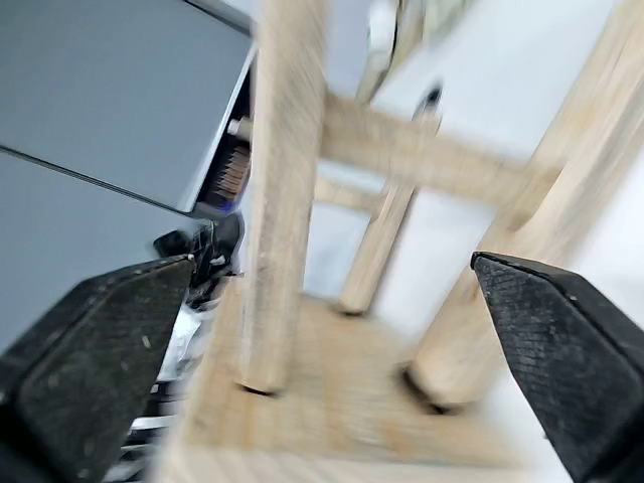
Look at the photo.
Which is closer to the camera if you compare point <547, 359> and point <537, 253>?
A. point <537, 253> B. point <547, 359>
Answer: B.
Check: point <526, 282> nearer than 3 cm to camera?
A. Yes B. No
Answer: B.
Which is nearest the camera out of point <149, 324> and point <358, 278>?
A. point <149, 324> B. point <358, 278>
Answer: A.
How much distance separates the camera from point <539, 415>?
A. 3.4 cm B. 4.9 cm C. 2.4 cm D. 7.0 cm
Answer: D.
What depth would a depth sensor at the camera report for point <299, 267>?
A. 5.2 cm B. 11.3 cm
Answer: B.
